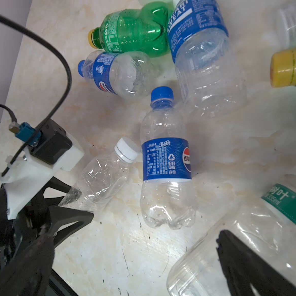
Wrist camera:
Query: Tell me the horizontal and vertical moves to align the end effector with the green Sprite bottle at (130, 31). I need it in inches. Use signs: + is left and up.
Result: [0.1, 4.4]
Query: In camera terms, does the TCP go up or down to point at the tall blue-labelled bottle at (202, 52)?
Result: up
Query: The yellow cap at (285, 68): left or right of the hand?
Result: right
Query: How far off are the gripper fingertips from the green label at (295, 207)? I need it in inches.
Result: 5.2
Query: How far would the fingers have to move in a straight line to touch the Pepsi bottle at (166, 162)? I need it in inches.
Result: 3.8
